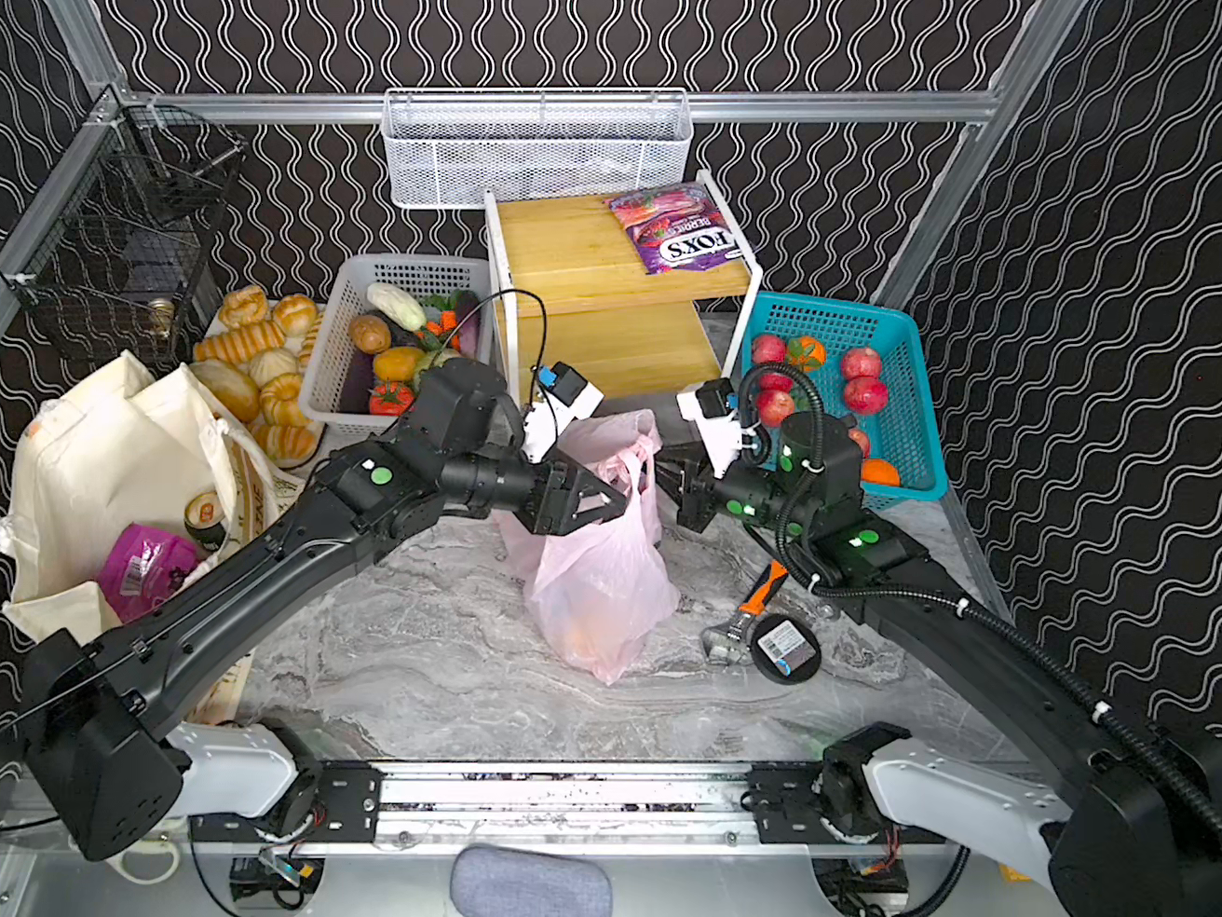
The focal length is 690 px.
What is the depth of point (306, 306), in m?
1.18
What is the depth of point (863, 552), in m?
0.58
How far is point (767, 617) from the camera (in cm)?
88.5
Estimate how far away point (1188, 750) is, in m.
0.41
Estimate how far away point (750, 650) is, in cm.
86.4
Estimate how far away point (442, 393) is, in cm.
54.3
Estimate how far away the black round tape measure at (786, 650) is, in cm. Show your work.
Endpoints: (786, 616), (786, 685)
Physical size: about 8.0 cm
Apparent size = 685 - 616 = 69 px
Depth = focal length * physical size / apparent size = 690 * 8.0 / 69 = 80.0 cm
